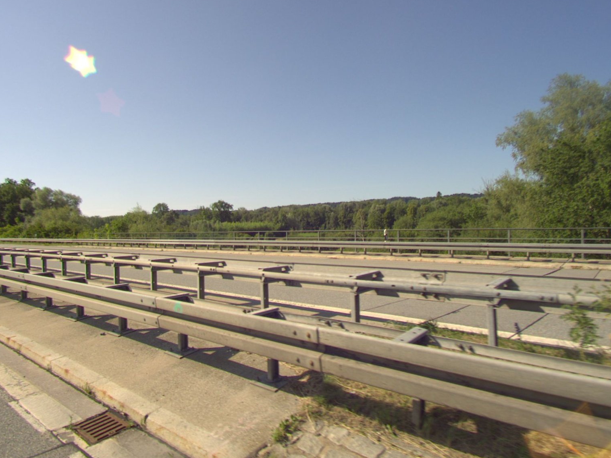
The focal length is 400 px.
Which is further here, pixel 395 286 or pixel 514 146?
pixel 514 146

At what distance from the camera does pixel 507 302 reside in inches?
147

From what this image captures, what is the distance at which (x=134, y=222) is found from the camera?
4911 centimetres

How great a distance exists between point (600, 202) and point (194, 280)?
63.2 ft

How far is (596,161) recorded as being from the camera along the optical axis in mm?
22164

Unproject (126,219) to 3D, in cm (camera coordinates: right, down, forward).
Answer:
(-2287, -117, 4956)

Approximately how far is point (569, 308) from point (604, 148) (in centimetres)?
2294

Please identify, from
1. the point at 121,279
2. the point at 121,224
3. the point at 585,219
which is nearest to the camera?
the point at 121,279

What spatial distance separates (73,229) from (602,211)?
237 ft

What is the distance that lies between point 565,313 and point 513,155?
120ft

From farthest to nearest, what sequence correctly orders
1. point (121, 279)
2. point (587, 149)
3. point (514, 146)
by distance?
point (514, 146), point (587, 149), point (121, 279)

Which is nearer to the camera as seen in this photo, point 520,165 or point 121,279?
point 121,279

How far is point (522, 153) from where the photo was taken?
3224 cm

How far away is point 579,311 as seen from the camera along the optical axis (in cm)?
343

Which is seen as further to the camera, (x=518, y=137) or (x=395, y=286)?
(x=518, y=137)

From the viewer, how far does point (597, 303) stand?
2.92m

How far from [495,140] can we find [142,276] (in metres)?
35.4

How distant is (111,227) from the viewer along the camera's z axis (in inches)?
2005

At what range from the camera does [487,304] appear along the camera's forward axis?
347cm

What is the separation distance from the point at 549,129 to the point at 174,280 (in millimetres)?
33771

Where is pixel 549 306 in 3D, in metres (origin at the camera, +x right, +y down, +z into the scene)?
(2.04, 0.64, 3.55)

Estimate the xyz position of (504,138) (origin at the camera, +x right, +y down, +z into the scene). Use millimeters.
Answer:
(17479, -7807, 36968)

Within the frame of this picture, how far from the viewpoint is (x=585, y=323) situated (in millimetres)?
2813
